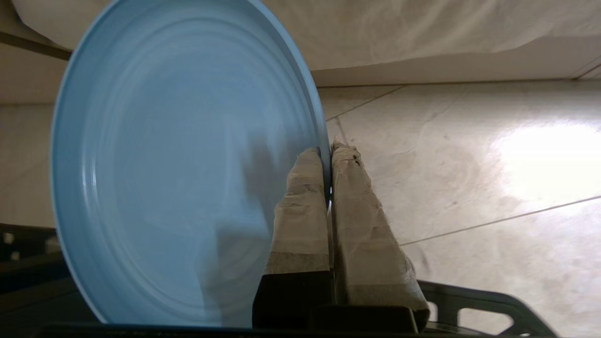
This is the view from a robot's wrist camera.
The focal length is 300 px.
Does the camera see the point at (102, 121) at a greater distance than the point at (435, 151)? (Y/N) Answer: N
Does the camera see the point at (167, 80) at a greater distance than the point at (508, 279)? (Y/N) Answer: N
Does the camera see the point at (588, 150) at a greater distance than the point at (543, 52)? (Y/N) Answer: Y
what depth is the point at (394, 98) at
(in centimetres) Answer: About 67.2 cm.
